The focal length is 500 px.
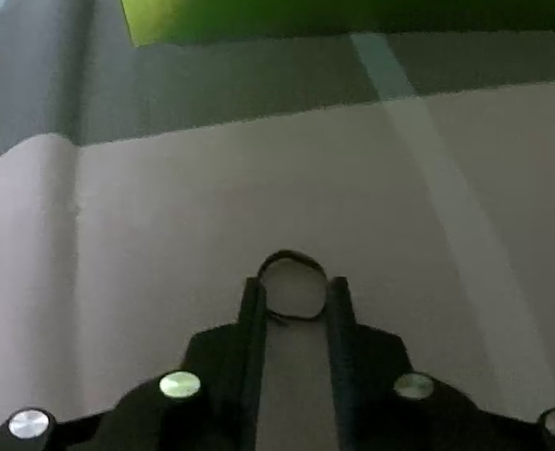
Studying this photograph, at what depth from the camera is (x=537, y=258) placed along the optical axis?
0.454ft

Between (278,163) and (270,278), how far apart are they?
0.139ft

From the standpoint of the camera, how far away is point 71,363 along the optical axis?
0.411 ft

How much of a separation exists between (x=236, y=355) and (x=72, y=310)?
0.216 feet

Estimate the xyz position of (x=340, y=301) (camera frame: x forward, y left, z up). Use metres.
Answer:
(0.111, -0.014, -0.017)

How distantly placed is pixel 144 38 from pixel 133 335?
0.419 ft

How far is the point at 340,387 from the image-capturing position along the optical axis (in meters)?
0.08

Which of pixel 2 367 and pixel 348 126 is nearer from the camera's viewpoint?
pixel 2 367

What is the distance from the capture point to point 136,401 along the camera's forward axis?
0.08 meters

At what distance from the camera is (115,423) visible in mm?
72

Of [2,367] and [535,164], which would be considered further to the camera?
[535,164]

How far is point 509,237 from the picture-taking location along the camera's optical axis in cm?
14.3

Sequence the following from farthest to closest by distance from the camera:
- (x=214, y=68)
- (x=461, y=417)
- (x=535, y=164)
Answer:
(x=214, y=68) > (x=535, y=164) > (x=461, y=417)

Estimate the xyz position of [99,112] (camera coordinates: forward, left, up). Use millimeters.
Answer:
(179, 69, 42)

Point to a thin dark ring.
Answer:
(287, 254)

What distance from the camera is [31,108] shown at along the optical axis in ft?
0.59

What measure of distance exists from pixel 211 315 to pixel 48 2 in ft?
0.66

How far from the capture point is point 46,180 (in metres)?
0.16
